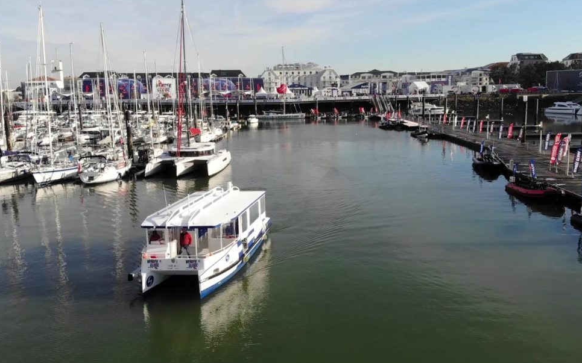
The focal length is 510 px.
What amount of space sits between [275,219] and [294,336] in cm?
1189

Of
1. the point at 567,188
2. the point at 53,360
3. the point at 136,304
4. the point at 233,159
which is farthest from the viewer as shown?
the point at 233,159

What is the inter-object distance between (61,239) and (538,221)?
23.0m

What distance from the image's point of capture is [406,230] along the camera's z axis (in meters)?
24.1

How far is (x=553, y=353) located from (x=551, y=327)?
56.1 inches

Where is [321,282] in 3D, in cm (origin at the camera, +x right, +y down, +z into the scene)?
(108, 356, 1811)

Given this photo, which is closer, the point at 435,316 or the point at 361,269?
the point at 435,316

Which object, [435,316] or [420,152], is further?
[420,152]

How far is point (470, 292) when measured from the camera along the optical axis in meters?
17.1

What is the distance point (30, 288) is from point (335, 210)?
15215mm

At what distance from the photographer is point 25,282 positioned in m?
18.6

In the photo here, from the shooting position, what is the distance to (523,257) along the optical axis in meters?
20.3

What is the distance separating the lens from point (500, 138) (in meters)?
55.9

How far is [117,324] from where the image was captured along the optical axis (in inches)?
604

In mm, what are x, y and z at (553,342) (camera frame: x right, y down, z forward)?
(7166, 4388, 14004)

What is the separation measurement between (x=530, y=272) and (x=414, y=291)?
4.79 metres

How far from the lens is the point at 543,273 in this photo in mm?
18694

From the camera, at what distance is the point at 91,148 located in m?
50.3

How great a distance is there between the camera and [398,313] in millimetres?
15758

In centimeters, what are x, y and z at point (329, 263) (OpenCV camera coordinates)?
(150, 318, 1995)

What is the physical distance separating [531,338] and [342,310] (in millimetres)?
5381

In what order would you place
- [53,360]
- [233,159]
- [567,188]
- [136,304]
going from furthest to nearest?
[233,159], [567,188], [136,304], [53,360]

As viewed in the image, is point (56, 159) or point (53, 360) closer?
point (53, 360)
